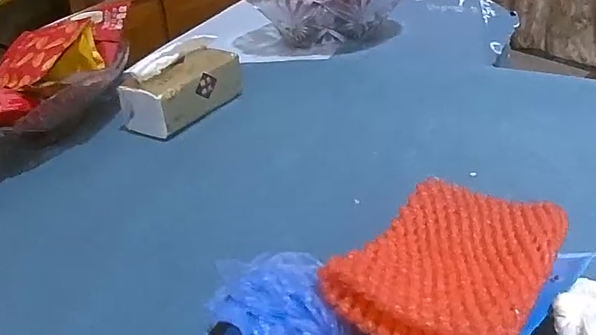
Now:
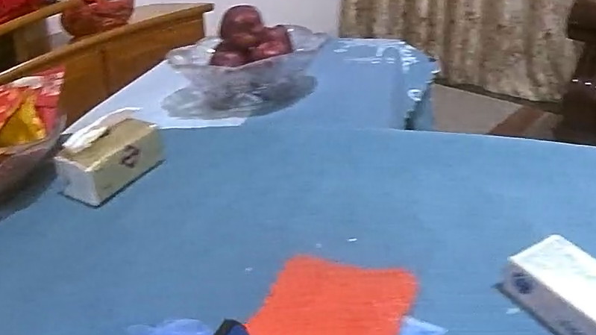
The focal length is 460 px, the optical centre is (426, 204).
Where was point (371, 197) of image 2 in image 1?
[485, 132]
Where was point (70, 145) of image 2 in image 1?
[138, 71]
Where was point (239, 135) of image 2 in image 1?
[326, 69]
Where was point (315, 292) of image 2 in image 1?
[446, 224]
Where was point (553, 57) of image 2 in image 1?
out of view
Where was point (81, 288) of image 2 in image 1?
[149, 224]
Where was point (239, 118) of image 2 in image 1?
[322, 55]
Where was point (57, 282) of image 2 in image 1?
[118, 218]
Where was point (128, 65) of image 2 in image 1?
[189, 15]
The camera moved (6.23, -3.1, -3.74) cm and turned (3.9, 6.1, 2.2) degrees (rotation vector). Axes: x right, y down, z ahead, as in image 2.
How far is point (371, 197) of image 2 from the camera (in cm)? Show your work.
Match in image 1: (485, 132)
Lens distortion: small
Without the rotation = (485, 132) rotated by (-3.9, -6.1, -2.2) degrees = (433, 163)
Shift in x = 433 - 371 = 62 px
Pixels from centre = 433 - 426 = 7 px
Depth = (focal length * move right - pixels from centre * move ahead) / shift = (460 * 6.23 - 7 * (-3.74)) / 62 = (2865.8 - (-26.18)) / 62 = 2891.98 / 62 = 46.6 cm
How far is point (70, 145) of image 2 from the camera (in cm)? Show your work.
Match in image 1: (138, 71)
Lens distortion: too large to triangulate
Depth ~ 39.5 cm
